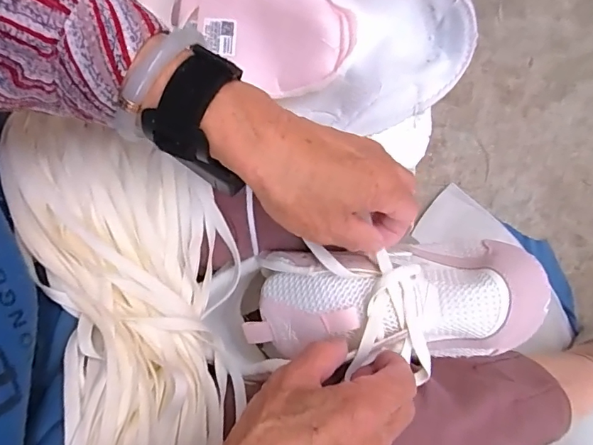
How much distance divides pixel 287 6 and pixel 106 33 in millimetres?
145

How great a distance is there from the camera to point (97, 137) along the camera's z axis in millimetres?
325

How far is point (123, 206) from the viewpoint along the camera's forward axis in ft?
1.038

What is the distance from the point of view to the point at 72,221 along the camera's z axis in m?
0.311

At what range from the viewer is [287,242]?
0.336m

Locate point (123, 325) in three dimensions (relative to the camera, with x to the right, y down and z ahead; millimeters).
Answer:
(-111, 66, 313)

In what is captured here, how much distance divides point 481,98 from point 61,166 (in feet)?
2.049

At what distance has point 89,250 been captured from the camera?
1.024 ft

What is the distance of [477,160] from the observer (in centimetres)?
68.9

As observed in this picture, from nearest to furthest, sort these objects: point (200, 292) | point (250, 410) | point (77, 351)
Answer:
point (250, 410), point (77, 351), point (200, 292)

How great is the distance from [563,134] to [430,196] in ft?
0.776

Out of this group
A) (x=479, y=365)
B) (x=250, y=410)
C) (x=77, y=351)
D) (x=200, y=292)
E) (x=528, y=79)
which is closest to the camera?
(x=250, y=410)

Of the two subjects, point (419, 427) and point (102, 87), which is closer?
point (102, 87)

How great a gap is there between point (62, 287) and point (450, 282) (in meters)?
0.250

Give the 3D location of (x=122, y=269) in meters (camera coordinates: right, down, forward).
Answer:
(-0.112, 0.030, 0.314)

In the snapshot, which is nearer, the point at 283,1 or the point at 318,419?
the point at 318,419

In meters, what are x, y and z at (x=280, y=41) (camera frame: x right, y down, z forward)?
(-0.011, -0.129, 0.330)

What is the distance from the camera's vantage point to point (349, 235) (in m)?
0.268

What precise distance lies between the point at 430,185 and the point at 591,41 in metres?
0.377

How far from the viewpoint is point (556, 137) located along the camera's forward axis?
70.0 cm

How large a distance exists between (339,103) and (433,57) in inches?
2.72

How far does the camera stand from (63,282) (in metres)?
0.306
